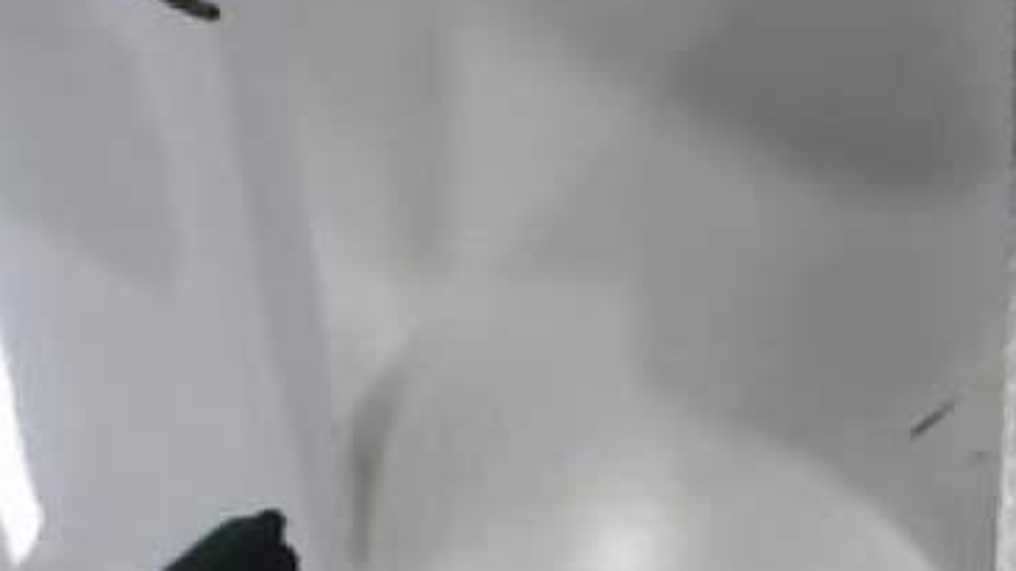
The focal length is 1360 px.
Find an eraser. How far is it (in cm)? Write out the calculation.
Position in the image: (663, 252)
Endpoints: (333, 353), (1003, 325)
Apparent size = sqrt((1003 - 333)^2 + (353 - 325)^2) = 671 px
Physical size ≈ 6.1 cm
Distance from the camera = focal length * physical size / apparent size = 1360 * 6.1 / 671 = 12.4 cm
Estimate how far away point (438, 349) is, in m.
0.125
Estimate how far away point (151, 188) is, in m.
0.154
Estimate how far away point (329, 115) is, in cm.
12.0
